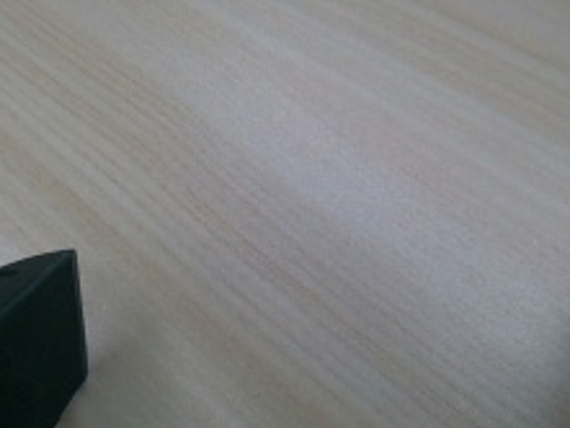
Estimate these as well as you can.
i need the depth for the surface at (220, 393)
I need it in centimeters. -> Approx. 9.4 cm
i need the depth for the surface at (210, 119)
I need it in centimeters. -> Approx. 12.2 cm
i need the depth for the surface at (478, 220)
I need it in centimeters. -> Approx. 10.9 cm
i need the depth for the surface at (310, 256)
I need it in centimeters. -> Approx. 10.6 cm
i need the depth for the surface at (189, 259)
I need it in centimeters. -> Approx. 10.6 cm
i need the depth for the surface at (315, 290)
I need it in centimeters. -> Approx. 10.3 cm
